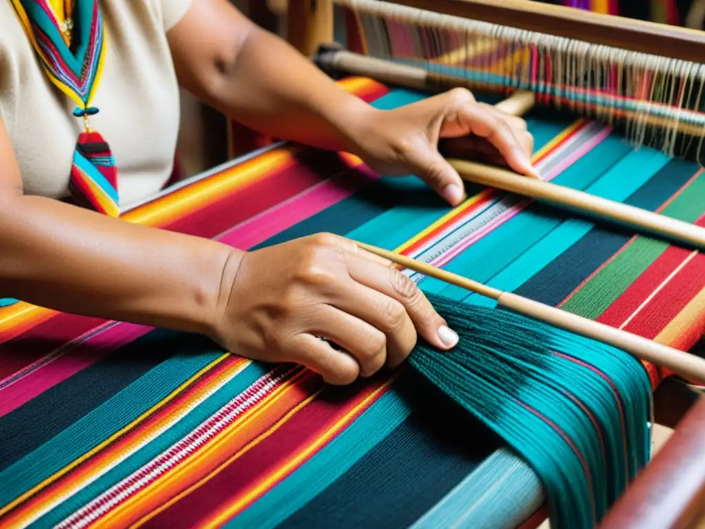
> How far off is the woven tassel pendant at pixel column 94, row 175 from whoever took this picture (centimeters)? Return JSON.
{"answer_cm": 98.7}
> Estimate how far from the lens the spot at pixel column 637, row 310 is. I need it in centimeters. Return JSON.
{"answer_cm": 87.9}
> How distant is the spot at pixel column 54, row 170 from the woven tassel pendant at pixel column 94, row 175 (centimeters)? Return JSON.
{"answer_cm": 3.4}
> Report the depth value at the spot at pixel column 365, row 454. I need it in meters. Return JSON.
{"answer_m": 0.780}
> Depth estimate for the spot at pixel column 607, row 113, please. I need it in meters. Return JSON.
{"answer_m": 1.128}
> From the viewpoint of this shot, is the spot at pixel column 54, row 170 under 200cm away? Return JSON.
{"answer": true}
